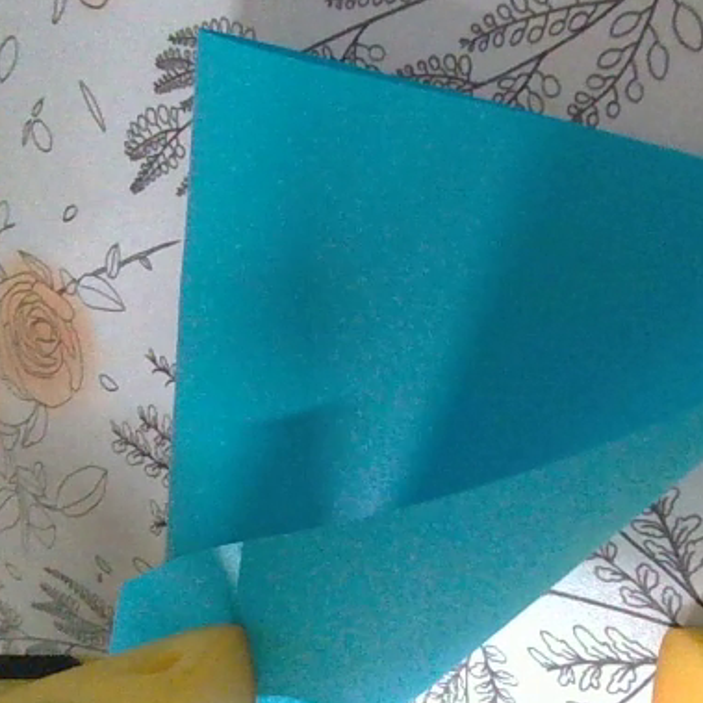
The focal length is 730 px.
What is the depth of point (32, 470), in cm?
14.9
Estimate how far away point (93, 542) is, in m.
0.144
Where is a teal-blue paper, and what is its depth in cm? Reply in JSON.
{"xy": [477, 321], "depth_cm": 8.5}
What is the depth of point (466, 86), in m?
0.085
